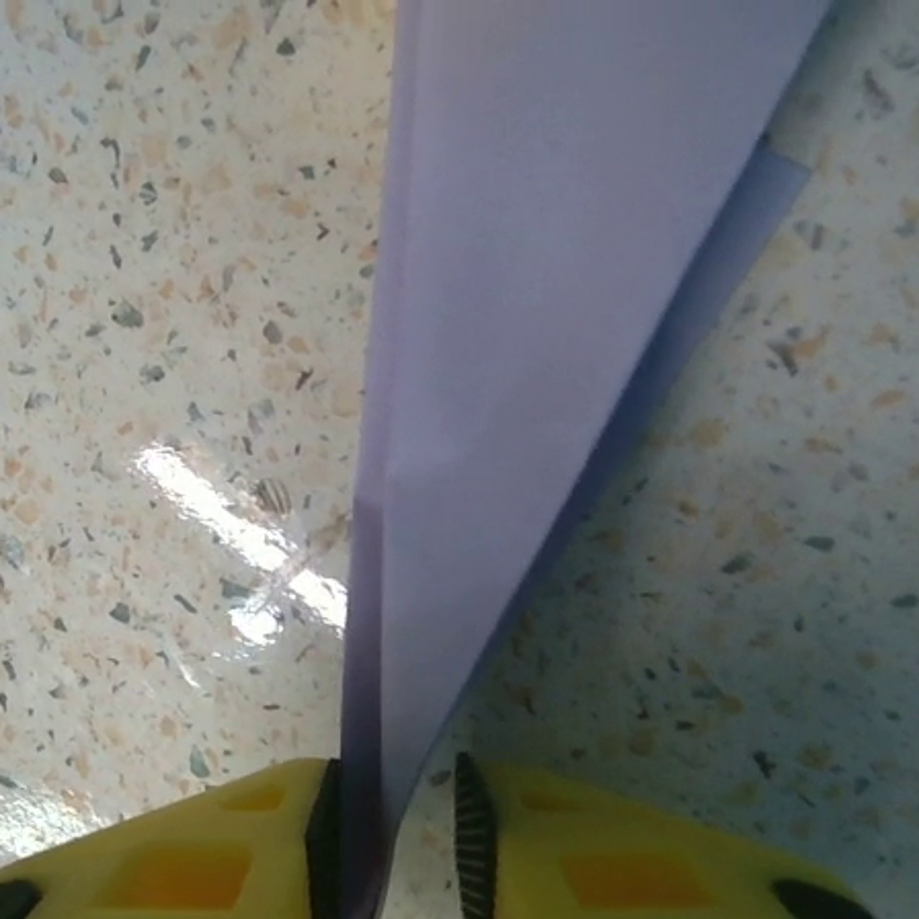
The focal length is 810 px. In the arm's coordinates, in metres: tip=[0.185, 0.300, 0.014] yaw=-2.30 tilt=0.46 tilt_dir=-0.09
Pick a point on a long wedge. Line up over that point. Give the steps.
Long wedge: at (550, 308)
Where the gripper would land: (400, 798)
Gap right in the picture ≈ 0.017 m
Gap up in the picture ≈ 0.054 m
Picture right, in the arm's axes = (cos(yaw), sin(yaw)) = (cos(-2.30), sin(-2.30)) = (-0.666, -0.746)
Picture up, in the arm's axes = (-sin(yaw), cos(yaw)) = (0.746, -0.666)
Move = gap right * picture right + gap up * picture up = 0.017 * (-0.666, -0.746) + 0.054 * (0.746, -0.666) = (0.029, -0.049) m
New position = tip + move = (0.185, 0.300) + (0.029, -0.049) = (0.214, 0.251) m
Length of the move = sqrt(0.029^2 + (-0.049)^2) = 0.057 m
Lined up before moving (within 0.02 m)? 0.057 >= 0.02, so no
